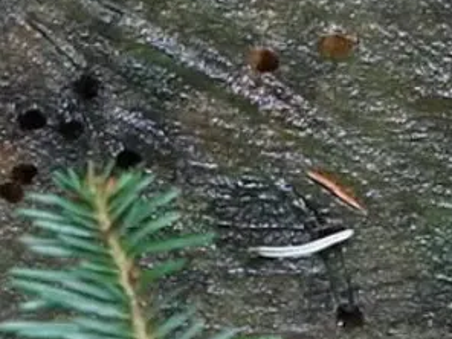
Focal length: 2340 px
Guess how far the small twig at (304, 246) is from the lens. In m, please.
0.350 m
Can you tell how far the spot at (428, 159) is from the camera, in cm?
35.8 cm
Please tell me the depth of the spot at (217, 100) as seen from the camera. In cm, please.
36.1 cm
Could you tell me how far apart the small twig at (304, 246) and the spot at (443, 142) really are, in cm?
2.7 cm
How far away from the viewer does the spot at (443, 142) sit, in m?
0.360 m
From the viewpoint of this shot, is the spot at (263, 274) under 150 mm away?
No
